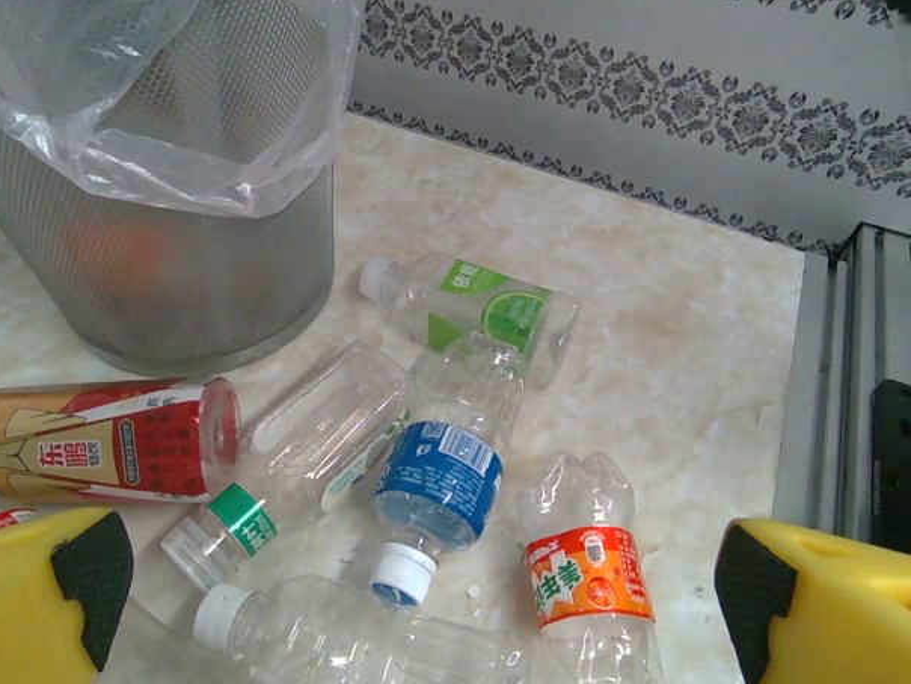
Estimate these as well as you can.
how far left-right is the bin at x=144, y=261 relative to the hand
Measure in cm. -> It's 15.9 centimeters left.
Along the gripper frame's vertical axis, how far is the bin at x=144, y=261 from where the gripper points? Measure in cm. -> The gripper's vertical error to the bin at x=144, y=261, expressed in its own frame, is 4.3 centimeters down.
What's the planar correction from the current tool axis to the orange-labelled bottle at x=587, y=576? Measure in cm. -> Go 7.9 centimeters right and 16.0 centimeters down.
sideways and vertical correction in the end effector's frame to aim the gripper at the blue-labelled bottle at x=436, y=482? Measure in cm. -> The sideways and vertical offset from the gripper's axis to the blue-labelled bottle at x=436, y=482 is 0.7 centimeters right and 13.6 centimeters down.
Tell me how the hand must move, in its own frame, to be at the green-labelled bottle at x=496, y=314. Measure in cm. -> You'd move 5.0 centimeters right, 9.7 centimeters down and 29.6 centimeters forward.
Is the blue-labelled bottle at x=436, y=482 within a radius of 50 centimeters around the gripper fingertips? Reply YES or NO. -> YES
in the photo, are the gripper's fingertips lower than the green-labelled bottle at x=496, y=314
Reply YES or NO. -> YES.
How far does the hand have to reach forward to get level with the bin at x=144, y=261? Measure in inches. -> About 9.8 inches.
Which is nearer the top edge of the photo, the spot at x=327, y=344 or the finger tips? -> The spot at x=327, y=344 is closer to the top edge than the finger tips.
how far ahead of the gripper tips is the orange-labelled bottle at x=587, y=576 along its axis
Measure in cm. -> The orange-labelled bottle at x=587, y=576: 13.4 centimeters.
